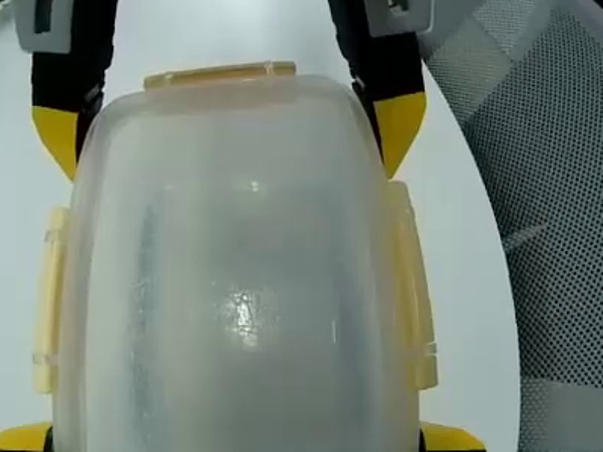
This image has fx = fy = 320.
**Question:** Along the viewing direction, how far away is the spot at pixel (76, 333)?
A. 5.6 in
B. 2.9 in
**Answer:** B. 2.9 in

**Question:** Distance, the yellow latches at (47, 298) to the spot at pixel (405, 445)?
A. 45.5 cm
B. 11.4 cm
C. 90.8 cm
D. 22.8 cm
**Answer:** B. 11.4 cm

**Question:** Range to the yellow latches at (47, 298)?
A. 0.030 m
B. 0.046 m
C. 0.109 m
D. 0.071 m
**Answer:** D. 0.071 m

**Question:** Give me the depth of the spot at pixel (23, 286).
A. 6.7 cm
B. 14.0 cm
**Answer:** B. 14.0 cm

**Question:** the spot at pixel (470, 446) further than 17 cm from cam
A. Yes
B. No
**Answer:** B. No

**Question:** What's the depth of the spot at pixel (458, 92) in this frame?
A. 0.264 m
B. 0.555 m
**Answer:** A. 0.264 m

